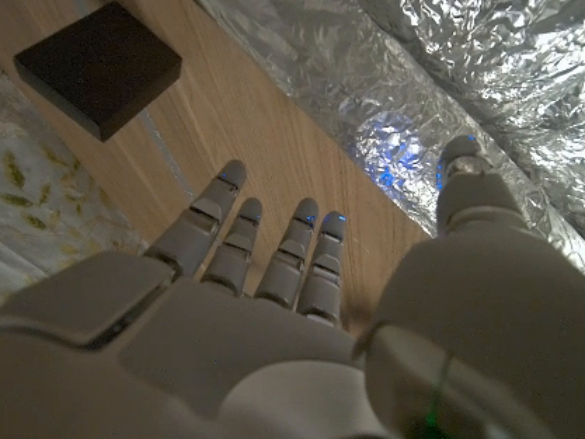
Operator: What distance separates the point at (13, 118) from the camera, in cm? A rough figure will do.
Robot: Close to 45 centimetres.
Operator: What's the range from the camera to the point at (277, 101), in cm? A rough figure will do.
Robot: The depth is 25 centimetres.
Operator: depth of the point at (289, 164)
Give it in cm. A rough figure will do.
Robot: Around 30 centimetres.
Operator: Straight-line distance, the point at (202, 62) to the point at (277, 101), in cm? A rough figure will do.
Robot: Somewhere around 7 centimetres.
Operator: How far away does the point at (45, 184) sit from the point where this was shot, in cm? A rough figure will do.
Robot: Maybe 49 centimetres.
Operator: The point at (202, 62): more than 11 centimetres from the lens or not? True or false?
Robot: true
